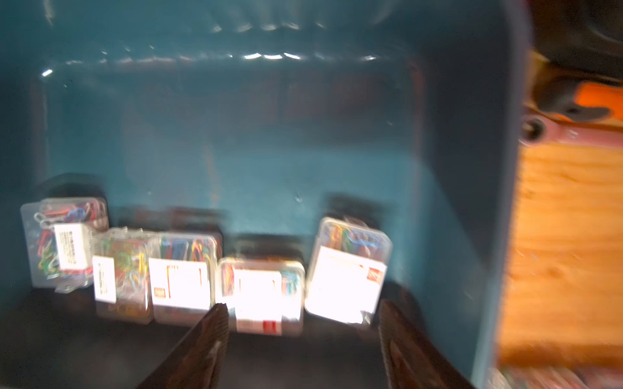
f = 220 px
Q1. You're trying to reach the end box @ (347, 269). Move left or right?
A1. right

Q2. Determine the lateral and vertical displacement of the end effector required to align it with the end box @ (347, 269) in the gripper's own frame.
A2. 1.2 inches right and 1.4 inches down

